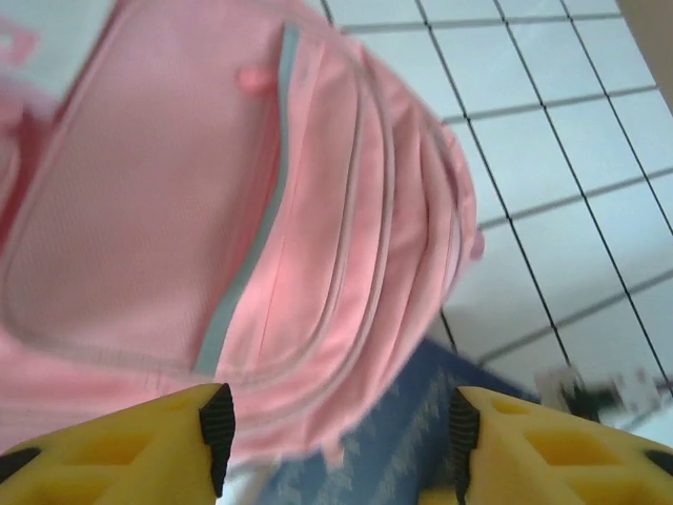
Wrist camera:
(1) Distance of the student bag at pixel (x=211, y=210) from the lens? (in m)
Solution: about 0.21 m
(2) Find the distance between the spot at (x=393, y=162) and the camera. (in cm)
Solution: about 25 cm
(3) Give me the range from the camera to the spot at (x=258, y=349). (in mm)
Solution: about 205 mm
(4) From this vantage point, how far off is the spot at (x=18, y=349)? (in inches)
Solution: about 7 in
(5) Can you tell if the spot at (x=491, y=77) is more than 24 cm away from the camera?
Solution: yes
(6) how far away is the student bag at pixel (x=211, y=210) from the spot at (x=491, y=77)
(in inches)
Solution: about 13 in
